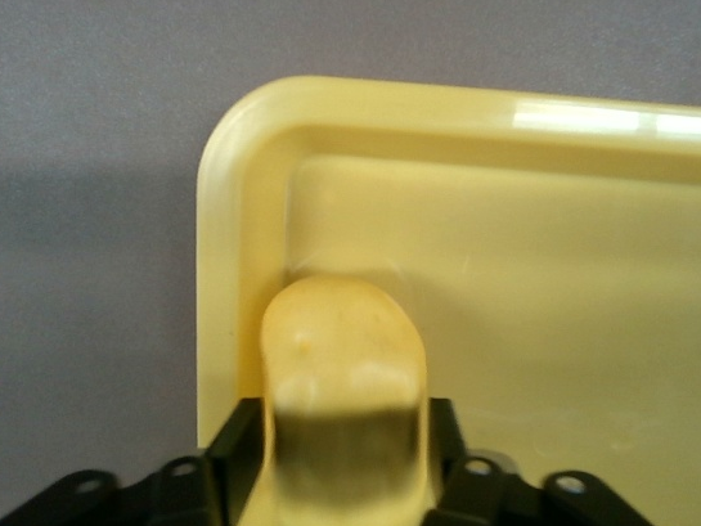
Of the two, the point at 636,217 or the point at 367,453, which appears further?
the point at 636,217

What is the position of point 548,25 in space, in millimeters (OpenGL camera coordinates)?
(72, 86, -175)

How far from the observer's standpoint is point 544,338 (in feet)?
0.66

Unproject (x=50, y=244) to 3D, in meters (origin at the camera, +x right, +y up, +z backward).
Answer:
(-0.122, 0.007, -0.208)

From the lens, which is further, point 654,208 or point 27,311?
point 27,311

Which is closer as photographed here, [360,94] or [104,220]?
[360,94]

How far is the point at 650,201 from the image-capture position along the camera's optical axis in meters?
0.19

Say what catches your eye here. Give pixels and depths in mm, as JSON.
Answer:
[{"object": "lumpy yellow potato", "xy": [344, 355], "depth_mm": 154}, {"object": "tray", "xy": [579, 278], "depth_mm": 195}]

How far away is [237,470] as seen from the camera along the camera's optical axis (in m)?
0.13

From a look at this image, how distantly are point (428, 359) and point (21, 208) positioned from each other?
0.18 metres

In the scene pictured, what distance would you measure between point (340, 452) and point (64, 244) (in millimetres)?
142

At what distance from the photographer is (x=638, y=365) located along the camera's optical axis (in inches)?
7.88

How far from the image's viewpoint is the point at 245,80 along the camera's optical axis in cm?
18.6

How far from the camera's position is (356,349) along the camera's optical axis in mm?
155

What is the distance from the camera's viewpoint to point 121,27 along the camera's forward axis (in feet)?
0.61

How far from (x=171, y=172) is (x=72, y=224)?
4.7 centimetres

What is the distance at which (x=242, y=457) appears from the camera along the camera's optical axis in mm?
136

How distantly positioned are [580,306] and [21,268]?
0.23m
